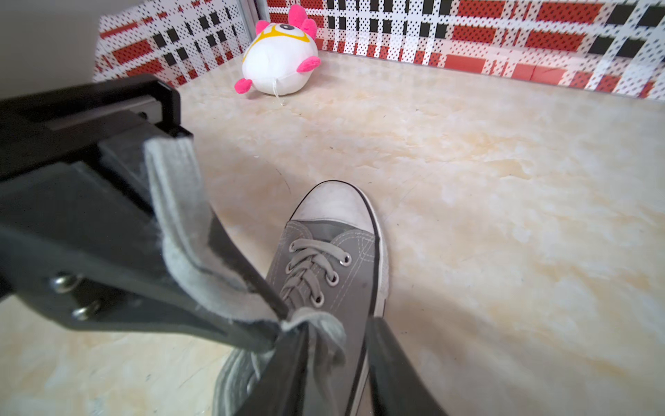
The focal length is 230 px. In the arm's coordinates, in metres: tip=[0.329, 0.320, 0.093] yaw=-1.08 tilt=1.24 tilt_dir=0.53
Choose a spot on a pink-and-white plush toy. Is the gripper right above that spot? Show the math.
Pink-and-white plush toy: pixel (279, 58)
Going straight down, the gripper lands at: (348, 378)
Error right in the image ≈ -0.085 m
Error up in the image ≈ 0.359 m
Image right, in the arm's axes = (cos(yaw), sin(yaw)) = (cos(-1.08), sin(-1.08)) = (0.471, -0.882)
Image up, in the arm's axes = (-sin(yaw), cos(yaw)) = (0.882, 0.471)
Move = error right * image right + error up * image up = -0.085 * (0.471, -0.882) + 0.359 * (0.882, 0.471) = (0.277, 0.244) m
Target = tip + move = (0.329, 0.320) + (0.277, 0.244) = (0.606, 0.564) m
Distance to move = sqrt(0.277^2 + 0.244^2) = 0.369 m
Lined up (within 0.02 m)? 0.369 >= 0.02, so no
